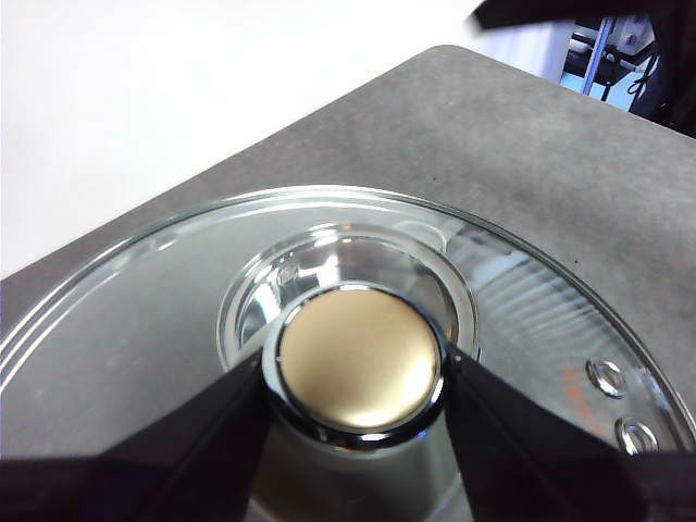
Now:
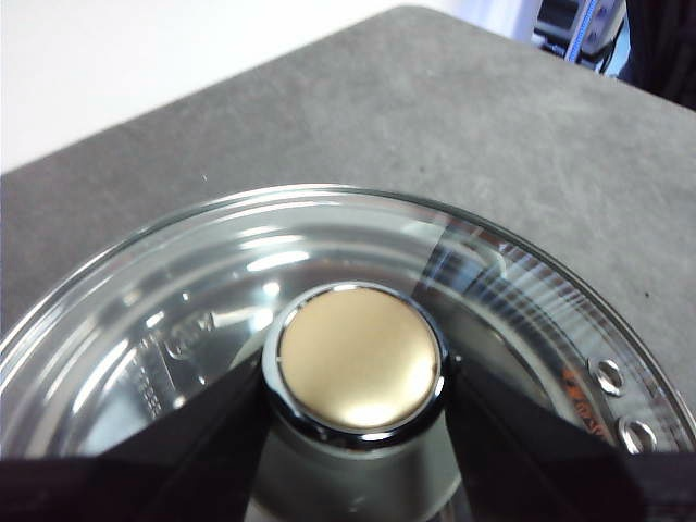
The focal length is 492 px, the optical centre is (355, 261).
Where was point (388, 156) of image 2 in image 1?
[412, 169]
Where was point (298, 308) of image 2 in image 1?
moved
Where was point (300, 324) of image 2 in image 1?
moved
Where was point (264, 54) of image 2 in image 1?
[330, 96]
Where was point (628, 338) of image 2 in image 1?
moved
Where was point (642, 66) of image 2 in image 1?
[666, 72]
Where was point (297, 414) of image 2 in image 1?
moved
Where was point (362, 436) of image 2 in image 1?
moved
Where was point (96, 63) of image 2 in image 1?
[224, 117]
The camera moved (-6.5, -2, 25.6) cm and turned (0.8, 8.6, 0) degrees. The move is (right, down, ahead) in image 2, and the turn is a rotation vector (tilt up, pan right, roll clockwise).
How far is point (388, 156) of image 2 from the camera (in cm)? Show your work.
In image 1: (412, 169)
Lens distortion: small
Corrected for the turn = (412, 169) rotated by (-0.8, -8.6, 0) degrees = (338, 177)
Shift in x = 338 - 388 = -50 px
Pixels from centre = 338 - 355 = -17 px
Depth = (focal length · move right - pixels from centre · move ahead) / shift = (492 · (-6.5) - (-17) · 25.6) / (-50) = (-3198 - (-435.2)) / (-50) = -2762.8 / (-50) = 55.3 cm
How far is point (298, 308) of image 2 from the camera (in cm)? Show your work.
In image 1: it moved, so can't triangulate
Depth by eye ≈ 11.8 cm
